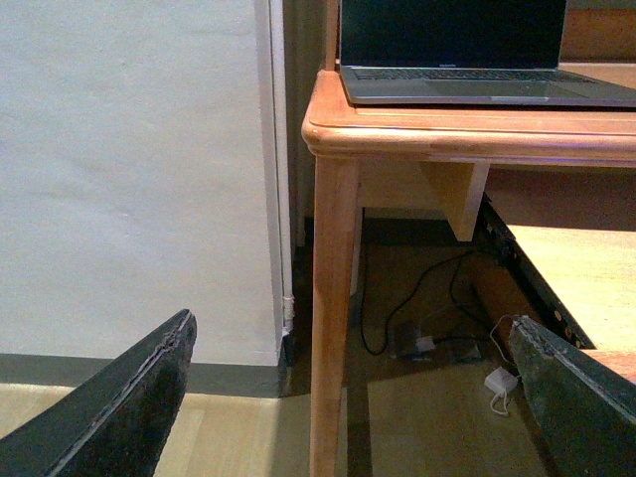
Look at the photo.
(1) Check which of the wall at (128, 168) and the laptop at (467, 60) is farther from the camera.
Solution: The wall.
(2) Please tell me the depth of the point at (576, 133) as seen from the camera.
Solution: Approximately 30.0 centimeters.
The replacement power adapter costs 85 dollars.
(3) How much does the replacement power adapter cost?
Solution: The replacement power adapter costs 85 dollars.
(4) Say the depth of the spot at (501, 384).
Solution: Approximately 99.2 centimeters.
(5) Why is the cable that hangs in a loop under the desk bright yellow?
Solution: The looped cable under the desk is black, not bright yellow.
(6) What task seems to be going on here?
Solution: No clear task; the gripper is open and empty.
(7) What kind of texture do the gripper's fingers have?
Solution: The dark gripper fingers have a ridged texture.
